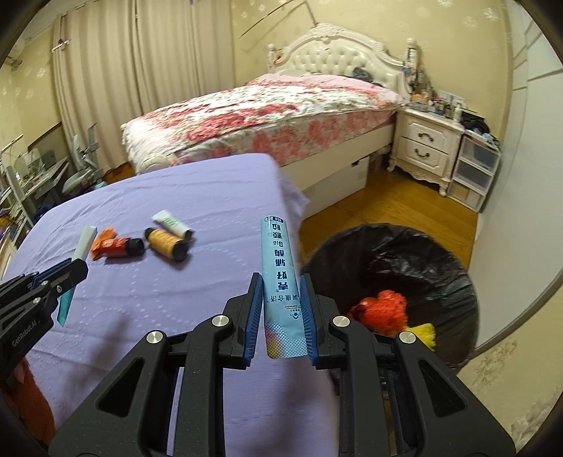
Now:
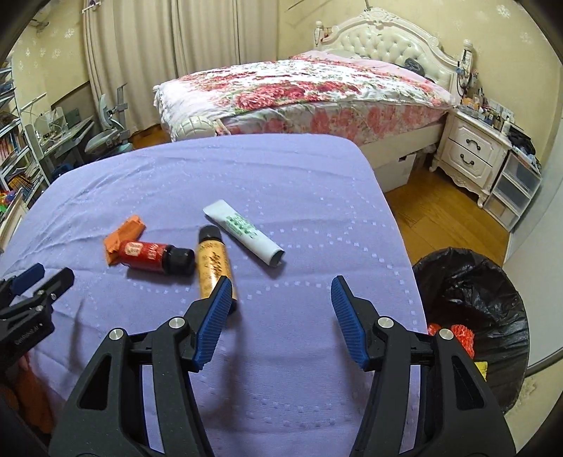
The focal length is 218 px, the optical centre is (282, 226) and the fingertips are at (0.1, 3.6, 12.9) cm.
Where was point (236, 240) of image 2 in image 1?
[168, 230]
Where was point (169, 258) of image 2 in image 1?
[128, 244]
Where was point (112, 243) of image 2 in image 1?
[95, 245]
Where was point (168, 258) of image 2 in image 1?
[128, 244]
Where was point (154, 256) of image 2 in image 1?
[120, 244]
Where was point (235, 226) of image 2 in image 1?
[167, 222]
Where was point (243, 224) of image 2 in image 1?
[172, 220]
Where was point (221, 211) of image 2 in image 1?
[162, 215]
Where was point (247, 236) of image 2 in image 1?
[173, 226]
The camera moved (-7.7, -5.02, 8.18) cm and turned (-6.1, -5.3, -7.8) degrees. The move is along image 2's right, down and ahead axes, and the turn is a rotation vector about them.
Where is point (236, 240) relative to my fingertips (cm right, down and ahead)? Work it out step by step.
Same point in image 1: (168, 230)
Lens distortion: large, but it mostly cancels out here
Without the rotation = (168, 230) rotated by (6.1, 5.3, 7.8) degrees = (194, 193)
Parallax in y = 193 − 240 = -47 px
Pixels from centre = 193 − 226 = -33 px
Depth = (focal length × move down − pixels from centre × move ahead) / parallax = (218 × (-5.02) − (-33) × 8.18) / (-47) = (-1094.36 − (-269.94)) / (-47) = -824.42 / (-47) = 17.5 cm
Right of the camera = (x − centre x) × depth / focal length = (236 − 282) × 17.5 / 218 = -3.7 cm
Down from the camera = (y − centre y) × depth / focal length = (240 − 226) × 17.5 / 218 = 1.1 cm
Offset = (right, down, depth) − fingertips = (-3.7, 1.1, 17.5) − (0.1, 3.6, 12.9) = (-3.8, -2.5, 4.6) cm
Between the fingers? no
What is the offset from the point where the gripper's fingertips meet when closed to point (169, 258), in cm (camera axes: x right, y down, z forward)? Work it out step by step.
Same point in image 1: (128, 244)
Lens distortion: too large to triangulate
Depth by eye ≈ 14.6 cm
Right of the camera ≈ -8.5 cm
Down from the camera ≈ 2.4 cm
Offset = (right, down, depth) − fingertips = (-8.5, 2.4, 14.6) − (0.1, 3.6, 12.9) = (-8.6, -1.2, 1.7) cm
Between the fingers? no
